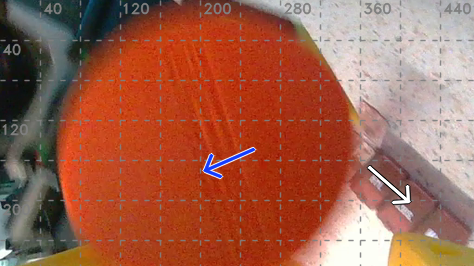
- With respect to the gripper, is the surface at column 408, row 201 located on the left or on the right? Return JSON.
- {"result": "right"}
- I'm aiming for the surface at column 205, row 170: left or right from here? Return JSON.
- {"result": "left"}
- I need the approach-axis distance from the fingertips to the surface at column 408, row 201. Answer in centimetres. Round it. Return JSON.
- {"result_cm": 15}
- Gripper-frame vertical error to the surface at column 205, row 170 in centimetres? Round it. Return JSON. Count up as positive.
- {"up_cm": 4}
